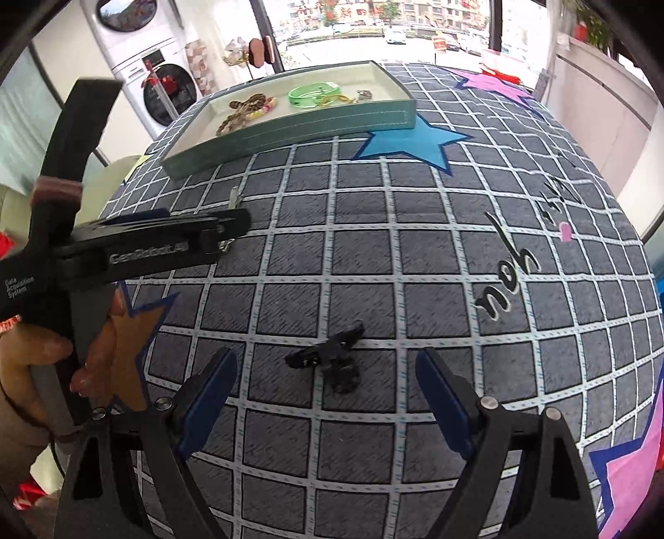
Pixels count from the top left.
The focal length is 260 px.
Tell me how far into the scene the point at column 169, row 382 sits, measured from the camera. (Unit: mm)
Approximately 138 millimeters
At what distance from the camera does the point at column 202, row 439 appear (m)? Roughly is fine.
Approximately 0.07 meters
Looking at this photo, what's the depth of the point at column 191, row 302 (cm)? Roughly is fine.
Approximately 16 centimeters
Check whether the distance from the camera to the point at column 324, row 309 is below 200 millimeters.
Yes
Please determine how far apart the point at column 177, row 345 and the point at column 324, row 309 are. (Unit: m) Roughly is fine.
Approximately 0.10 meters
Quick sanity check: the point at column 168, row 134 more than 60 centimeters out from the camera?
No
